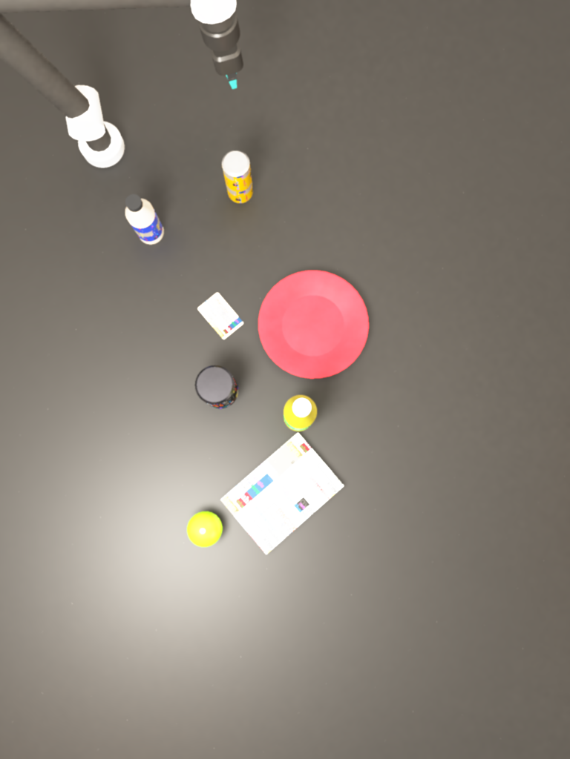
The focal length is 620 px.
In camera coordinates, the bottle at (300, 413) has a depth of one hundred two centimetres.
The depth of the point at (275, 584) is one hundred twenty-one centimetres.
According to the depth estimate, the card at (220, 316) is one hundred twenty-eight centimetres from the camera.
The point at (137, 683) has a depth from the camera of one hundred nineteen centimetres.
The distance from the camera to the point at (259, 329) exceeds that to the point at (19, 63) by twenty-seven centimetres.
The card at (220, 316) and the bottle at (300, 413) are thirty-five centimetres apart.
